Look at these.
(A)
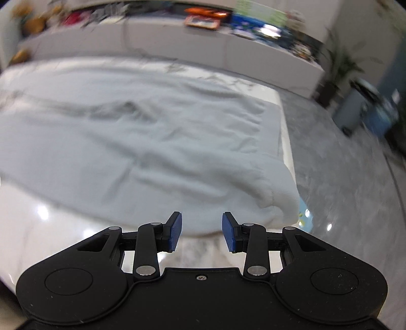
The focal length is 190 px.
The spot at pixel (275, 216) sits 10.0 inches from the camera.
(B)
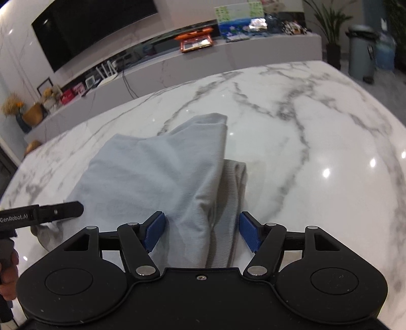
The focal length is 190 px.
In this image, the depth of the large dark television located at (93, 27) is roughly 41.4 inches.
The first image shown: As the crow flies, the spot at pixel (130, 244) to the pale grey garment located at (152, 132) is 9.8 inches.
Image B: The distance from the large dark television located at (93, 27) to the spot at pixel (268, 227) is 71.7 inches.
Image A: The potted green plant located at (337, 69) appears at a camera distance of 42.4 inches.
